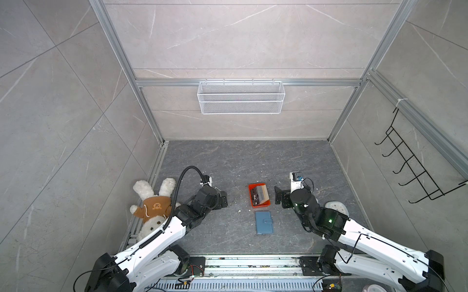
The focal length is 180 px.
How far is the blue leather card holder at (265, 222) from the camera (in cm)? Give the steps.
Edges: (256, 222), (274, 222)
Actual size ≈ 8.7 cm
Size in the image = 274 − 256 = 18 px
Depth = focal length × actual size ÷ size in the image = 180 × 8.7 ÷ 18 = 87.0 cm
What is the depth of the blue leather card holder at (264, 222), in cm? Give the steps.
Edges: (264, 210), (264, 234)
Actual size ≈ 11.4 cm
Size in the image = 234 − 210 = 24 px
Depth = focal length × actual size ÷ size in the image = 180 × 11.4 ÷ 24 = 85.5 cm
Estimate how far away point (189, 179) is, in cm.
103.2
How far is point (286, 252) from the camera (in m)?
0.791
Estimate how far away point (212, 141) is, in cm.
122.8
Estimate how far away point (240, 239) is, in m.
0.825
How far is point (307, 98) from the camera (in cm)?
103.1
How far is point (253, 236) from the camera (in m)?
0.833
